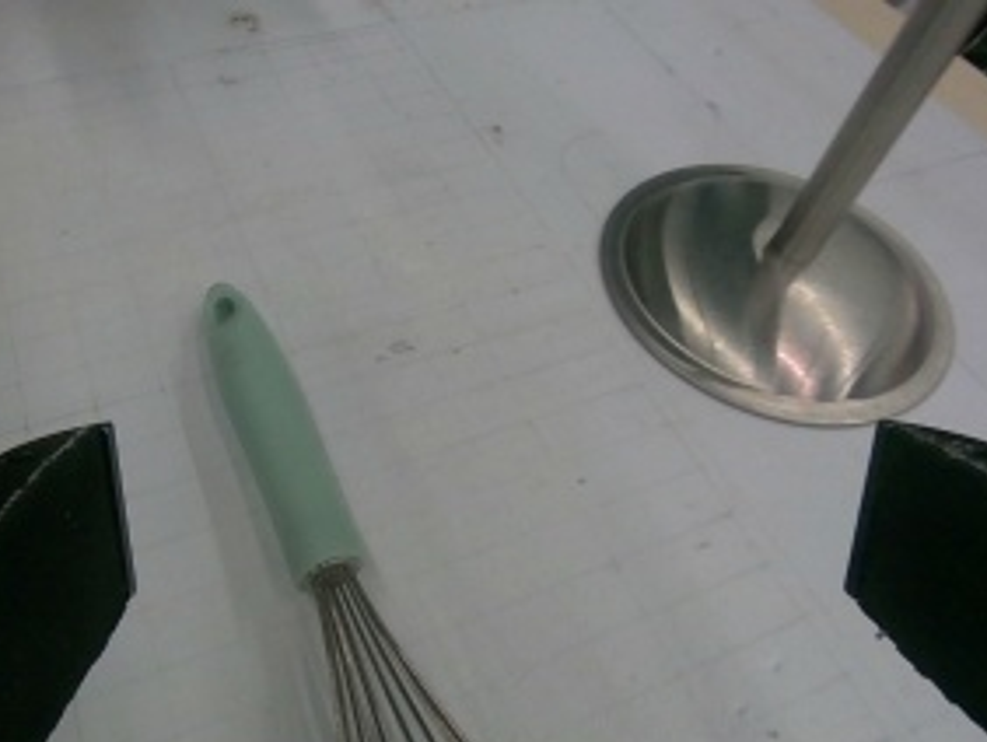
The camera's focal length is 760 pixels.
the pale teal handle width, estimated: 1.0 inches
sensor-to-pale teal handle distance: 9.8 inches
